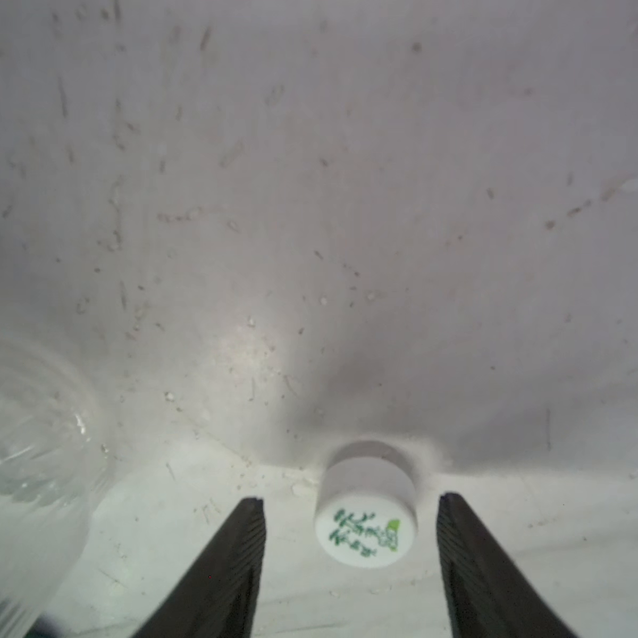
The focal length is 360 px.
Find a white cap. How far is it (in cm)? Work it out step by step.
Pixel: (366, 519)
Edges: (366, 457), (366, 567)
Size in the image = 567 - 457 = 110 px
True size: about 3.1 cm
Depth = focal length * true size / size in the image = 360 * 3.1 / 110 = 10.1 cm
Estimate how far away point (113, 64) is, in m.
0.073
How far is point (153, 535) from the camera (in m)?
0.124
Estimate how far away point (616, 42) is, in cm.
6.7
